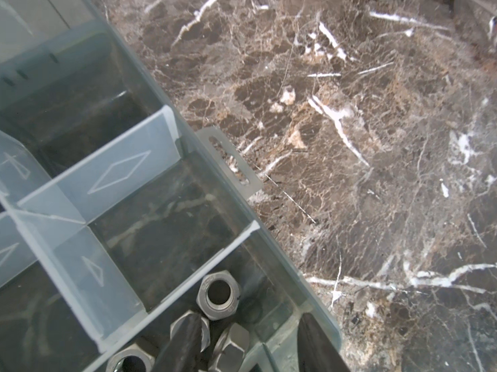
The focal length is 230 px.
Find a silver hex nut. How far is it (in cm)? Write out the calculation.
Location: (219, 290)
Opposite edges: (197, 302), (240, 288)
Span in pixels = √((240 - 197)² + (302 - 288)²) = 45 px
True span ≈ 2.5 cm
Distance from the camera = focal length · true span / span in pixels = 230 · 2.5 / 45 = 12.8 cm
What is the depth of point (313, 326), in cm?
8.3
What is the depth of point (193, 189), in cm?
15.5
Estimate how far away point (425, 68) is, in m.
0.209
